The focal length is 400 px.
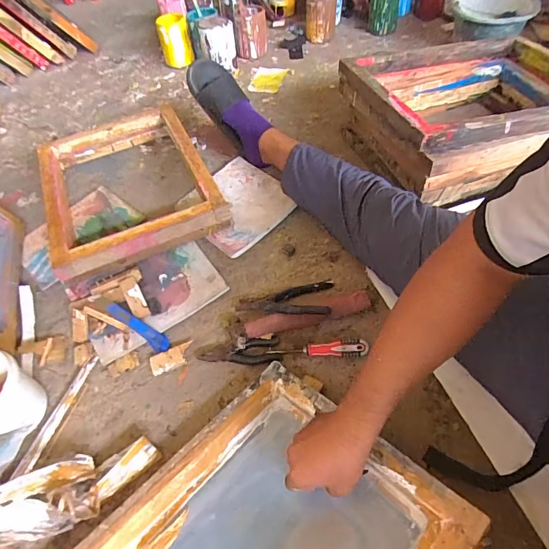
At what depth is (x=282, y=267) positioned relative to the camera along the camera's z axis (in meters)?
0.824

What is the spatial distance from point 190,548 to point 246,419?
0.577 feet

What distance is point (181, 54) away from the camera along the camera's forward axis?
1.273 meters

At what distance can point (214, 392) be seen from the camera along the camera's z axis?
0.675 m

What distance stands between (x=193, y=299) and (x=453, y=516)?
539 mm

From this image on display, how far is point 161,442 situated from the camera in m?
0.635

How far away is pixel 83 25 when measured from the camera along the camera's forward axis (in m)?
1.502

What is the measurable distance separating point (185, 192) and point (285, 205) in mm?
248

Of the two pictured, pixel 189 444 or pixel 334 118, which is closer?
pixel 189 444

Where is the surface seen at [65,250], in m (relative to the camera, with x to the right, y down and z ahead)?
(-0.400, -0.046, 0.767)

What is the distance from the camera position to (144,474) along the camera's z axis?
0.609m

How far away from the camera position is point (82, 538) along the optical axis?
0.558 m

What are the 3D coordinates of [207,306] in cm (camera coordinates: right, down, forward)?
(-13.0, 6.3, 78.1)

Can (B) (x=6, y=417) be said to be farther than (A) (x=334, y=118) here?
No

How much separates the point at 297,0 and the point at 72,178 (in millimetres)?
996

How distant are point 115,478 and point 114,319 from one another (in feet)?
0.877

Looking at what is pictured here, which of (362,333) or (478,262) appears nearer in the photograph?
(478,262)

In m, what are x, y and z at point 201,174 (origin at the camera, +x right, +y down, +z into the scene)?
(-0.159, -0.217, 0.867)

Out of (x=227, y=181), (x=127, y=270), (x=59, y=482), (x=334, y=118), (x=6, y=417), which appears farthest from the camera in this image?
(x=334, y=118)

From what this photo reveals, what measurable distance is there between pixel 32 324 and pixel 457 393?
749 mm

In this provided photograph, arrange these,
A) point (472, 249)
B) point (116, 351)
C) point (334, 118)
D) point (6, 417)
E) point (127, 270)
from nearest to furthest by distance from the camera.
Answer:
point (472, 249) → point (6, 417) → point (116, 351) → point (127, 270) → point (334, 118)

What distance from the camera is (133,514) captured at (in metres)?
0.537

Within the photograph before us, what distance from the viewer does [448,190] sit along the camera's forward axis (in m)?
0.821
